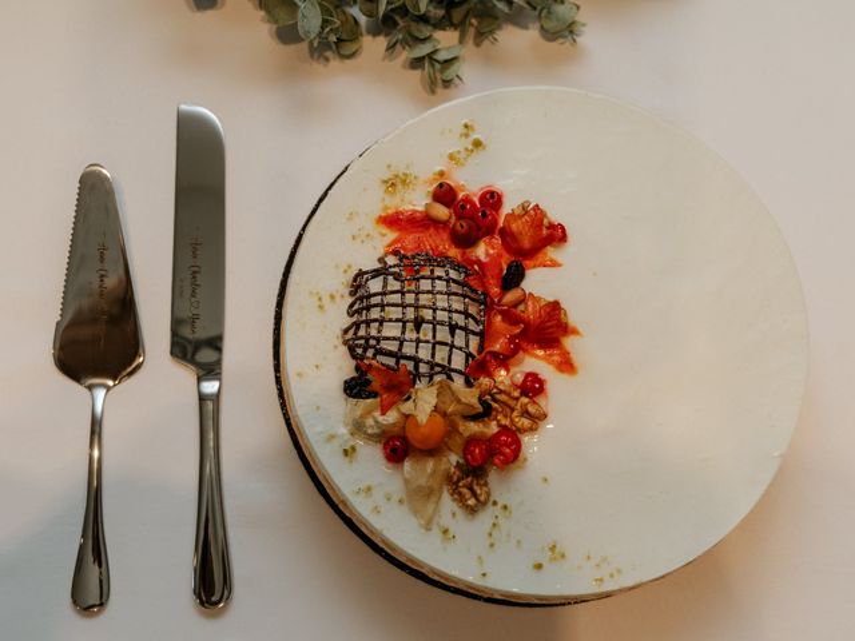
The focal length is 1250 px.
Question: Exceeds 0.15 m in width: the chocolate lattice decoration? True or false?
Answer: false

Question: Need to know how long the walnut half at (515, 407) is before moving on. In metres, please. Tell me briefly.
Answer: That's around 0.035 m.

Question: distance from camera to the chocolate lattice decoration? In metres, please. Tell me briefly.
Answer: Roughly 0.736 m from the viewpoint.

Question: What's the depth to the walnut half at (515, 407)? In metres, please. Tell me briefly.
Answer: I'd say 0.727 m.

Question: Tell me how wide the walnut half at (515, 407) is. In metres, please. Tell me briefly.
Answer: About 0.022 m, judging by the image.

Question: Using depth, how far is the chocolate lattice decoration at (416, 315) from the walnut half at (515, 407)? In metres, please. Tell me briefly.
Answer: About 0.079 m apart.

